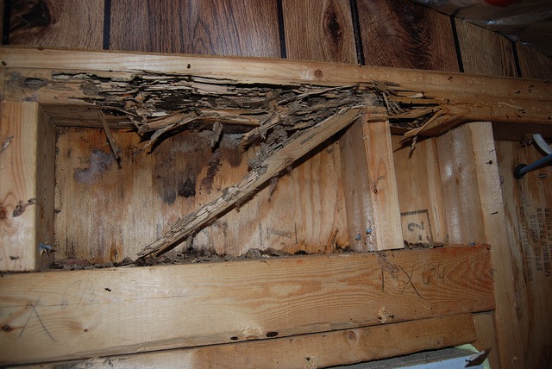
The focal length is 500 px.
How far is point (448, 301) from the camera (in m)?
0.613
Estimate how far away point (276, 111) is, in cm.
63.4
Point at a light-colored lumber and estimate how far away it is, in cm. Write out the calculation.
Position in the image: (255, 178)
Endpoints: (138, 254), (366, 108)
Span in the image = sqrt((366 - 138)^2 + (254 - 108)^2) = 271 px
Actual span: about 34.0 cm
Distance = focal length * actual span / span in the image = 500 * 34.0 / 271 = 62.7 cm
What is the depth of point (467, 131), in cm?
68.5
